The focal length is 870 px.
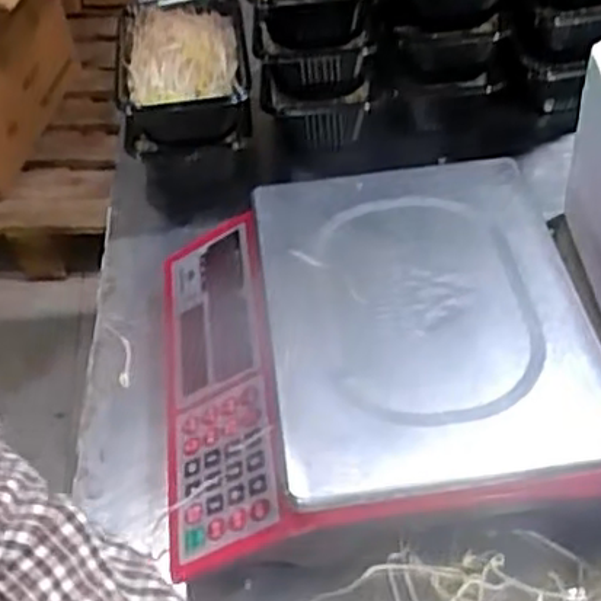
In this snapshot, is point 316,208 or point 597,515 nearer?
point 597,515

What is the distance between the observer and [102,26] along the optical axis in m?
2.351

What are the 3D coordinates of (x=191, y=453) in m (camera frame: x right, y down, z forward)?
(-0.077, 0.108, 0.616)

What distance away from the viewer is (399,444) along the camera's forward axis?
0.539 m

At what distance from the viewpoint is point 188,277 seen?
73.6cm

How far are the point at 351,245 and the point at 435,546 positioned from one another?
0.227 m

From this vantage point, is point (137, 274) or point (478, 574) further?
point (137, 274)

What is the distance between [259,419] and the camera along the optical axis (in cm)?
59.6

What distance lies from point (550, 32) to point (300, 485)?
1.796ft

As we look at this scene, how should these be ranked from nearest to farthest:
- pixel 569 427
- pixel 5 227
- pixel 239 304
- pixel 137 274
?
pixel 569 427 → pixel 239 304 → pixel 137 274 → pixel 5 227

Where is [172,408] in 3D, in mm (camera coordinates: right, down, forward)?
(-97, 82, 664)

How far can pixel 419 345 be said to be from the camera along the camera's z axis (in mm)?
585

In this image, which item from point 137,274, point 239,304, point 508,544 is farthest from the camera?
point 137,274

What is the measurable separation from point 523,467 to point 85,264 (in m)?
1.574

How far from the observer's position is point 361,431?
545 mm

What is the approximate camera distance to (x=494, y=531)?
60.0cm

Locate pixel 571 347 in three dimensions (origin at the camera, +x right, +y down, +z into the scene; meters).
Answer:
(0.181, 0.031, 0.576)

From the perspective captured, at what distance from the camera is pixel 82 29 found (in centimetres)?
235.5

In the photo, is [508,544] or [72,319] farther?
[72,319]

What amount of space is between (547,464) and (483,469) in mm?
40

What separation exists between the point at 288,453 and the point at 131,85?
0.423 m

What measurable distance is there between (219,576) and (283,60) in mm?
473

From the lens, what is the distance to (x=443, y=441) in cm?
53.9
